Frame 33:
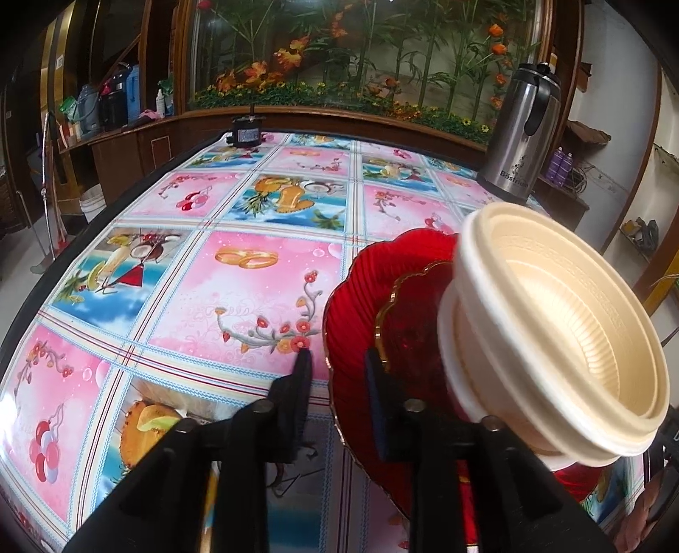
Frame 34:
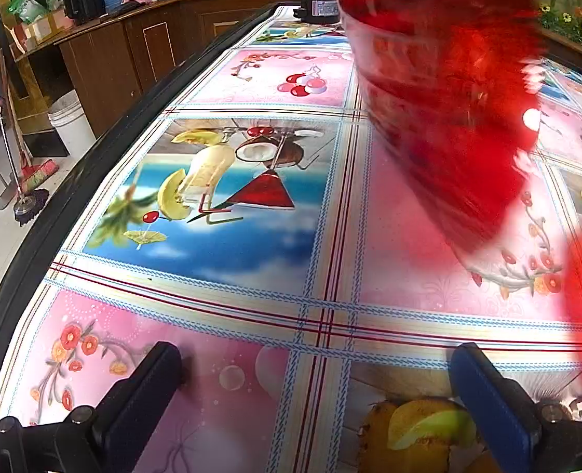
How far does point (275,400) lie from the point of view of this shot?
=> Approximately 0.10 meters.
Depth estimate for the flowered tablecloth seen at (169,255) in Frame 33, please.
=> The camera is 0.20 meters from the flowered tablecloth seen at (169,255) in Frame 33.
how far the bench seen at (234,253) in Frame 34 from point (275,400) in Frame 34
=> Close to 0.07 meters.
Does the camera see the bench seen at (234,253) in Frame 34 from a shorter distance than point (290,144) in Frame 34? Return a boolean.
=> true
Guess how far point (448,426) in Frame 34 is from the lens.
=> About 0.09 meters from the camera.
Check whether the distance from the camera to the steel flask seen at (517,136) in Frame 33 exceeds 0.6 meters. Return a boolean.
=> false
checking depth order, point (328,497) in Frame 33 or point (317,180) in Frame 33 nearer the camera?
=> Point (328,497) in Frame 33.
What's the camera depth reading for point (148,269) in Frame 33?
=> Close to 0.18 meters.
